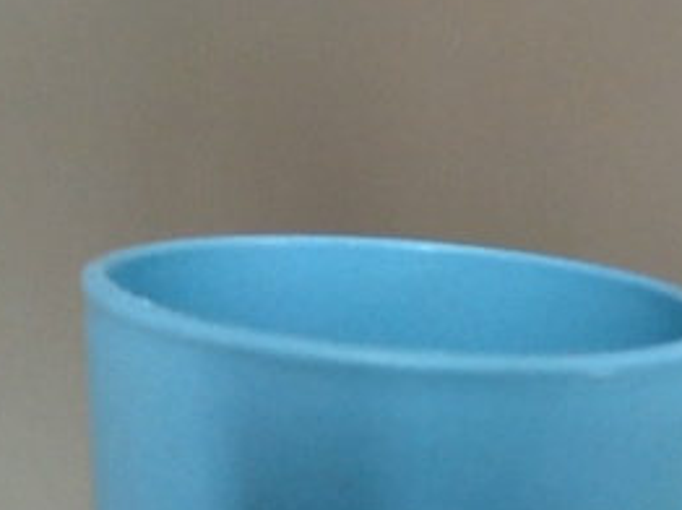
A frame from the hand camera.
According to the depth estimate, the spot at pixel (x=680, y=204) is 0.485 metres from the camera.
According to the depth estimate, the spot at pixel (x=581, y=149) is 0.486 metres from the camera.
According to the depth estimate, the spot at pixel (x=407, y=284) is 0.171 metres from the camera.
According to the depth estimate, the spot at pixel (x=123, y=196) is 0.443 metres from the camera.
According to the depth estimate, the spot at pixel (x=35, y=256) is 0.430 metres from the camera.
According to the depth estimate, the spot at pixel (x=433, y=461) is 0.103 metres from the camera.
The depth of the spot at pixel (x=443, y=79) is 0.486 metres.
